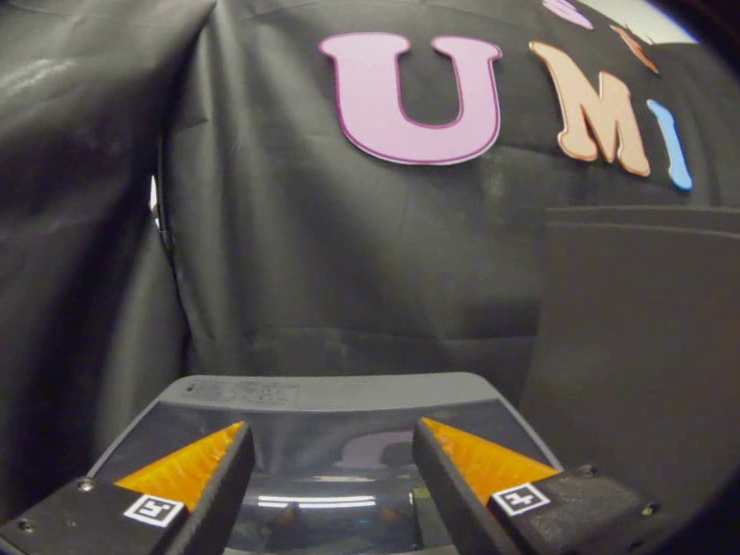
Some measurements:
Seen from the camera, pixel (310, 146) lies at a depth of 0.38 metres.
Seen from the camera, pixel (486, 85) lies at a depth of 0.38 metres.
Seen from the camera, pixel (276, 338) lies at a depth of 0.41 metres.
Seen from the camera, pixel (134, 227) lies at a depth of 0.34 metres.
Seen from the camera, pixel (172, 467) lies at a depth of 0.08 metres.
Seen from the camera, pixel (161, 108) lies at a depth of 0.33 metres.
